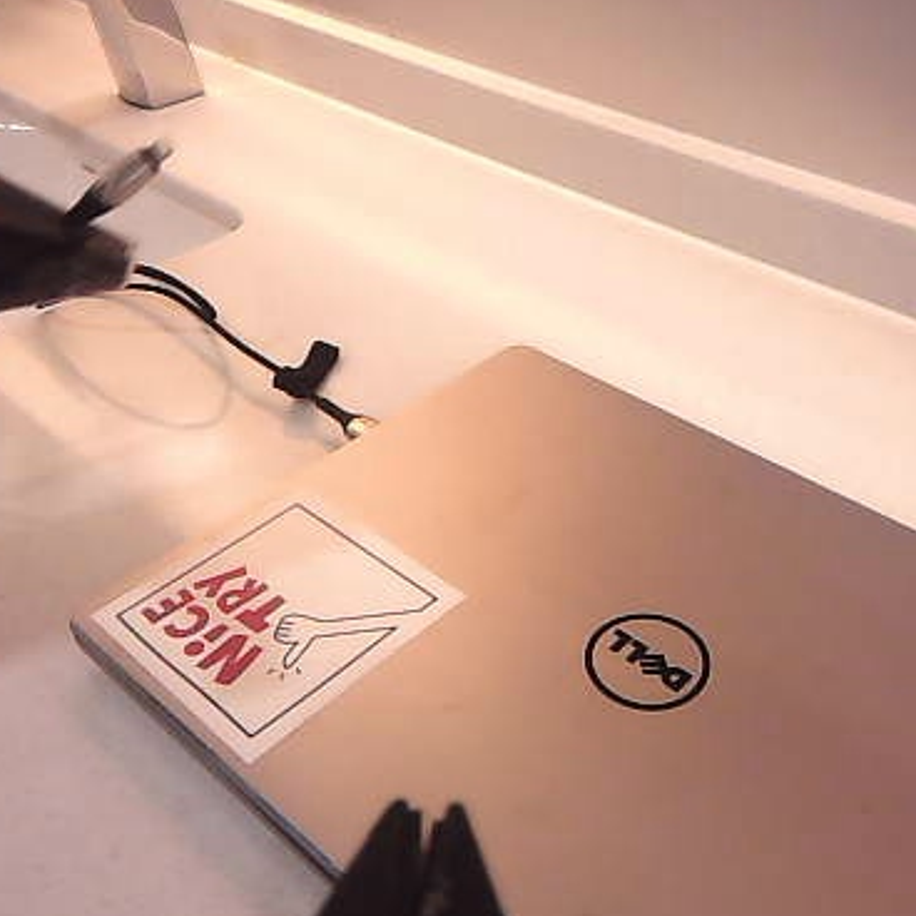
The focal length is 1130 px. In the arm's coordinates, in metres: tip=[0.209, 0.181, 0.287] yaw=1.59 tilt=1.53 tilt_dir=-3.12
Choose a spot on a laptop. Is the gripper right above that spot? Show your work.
Laptop: at (775, 690)
Spot straight below the gripper: below the image
Error right in the image ≈ 0.084 m
Error up in the image ≈ 0.188 m
Image right, in the arm's axes = (cos(yaw), sin(yaw)) = (cos(1.59), sin(1.59)) = (-0.019, 1.000)
Image up, in the arm's axes = (-sin(yaw), cos(yaw)) = (-1.000, -0.019)
Move = error right · image right + error up · image up = 0.084 · (-0.019, 1.000) + 0.188 · (-1.000, -0.019) = (-0.190, 0.080) m
New position = tip + move = (0.209, 0.181) + (-0.190, 0.080) = (0.019, 0.261) m
Distance to move = √((-0.190)² + 0.080²) = 0.206 m
Lined up (within 0.02 m)? 0.206 ≥ 0.02, so no
